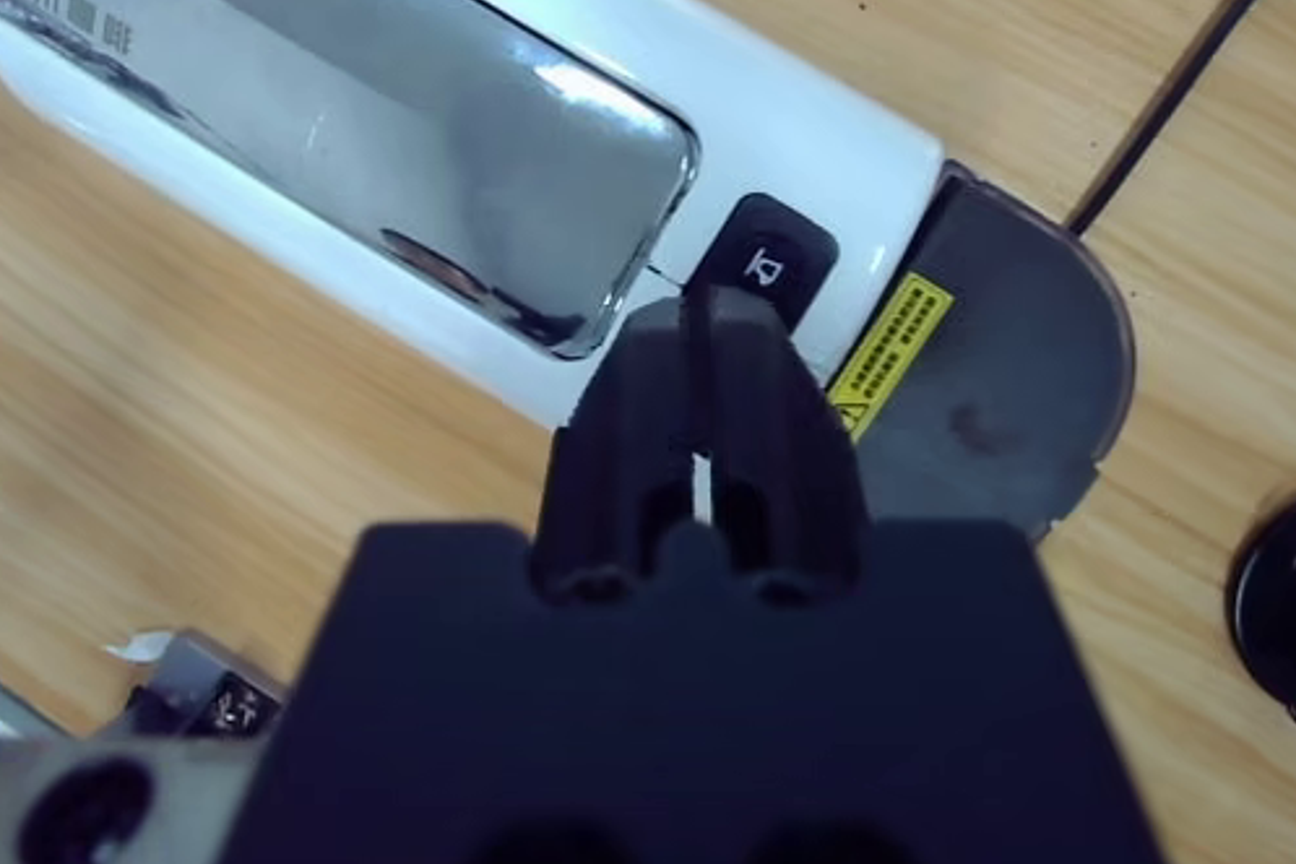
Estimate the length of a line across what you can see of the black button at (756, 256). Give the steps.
Real span ≈ 2.0 cm
Edges: (718, 233), (816, 292)
Span in pixels = √((816 - 718)² + (292 - 233)²) = 114 px
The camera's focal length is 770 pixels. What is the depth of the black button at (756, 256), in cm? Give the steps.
Distance = focal length × real span / span in pixels = 770 × 2.0 / 114 = 13.5 cm
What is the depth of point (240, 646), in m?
0.41
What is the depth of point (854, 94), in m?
0.16
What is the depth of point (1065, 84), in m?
0.33
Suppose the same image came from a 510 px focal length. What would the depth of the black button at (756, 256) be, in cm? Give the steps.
Distance = focal length × real span / span in pixels = 510 × 2.0 / 114 = 8.9 cm
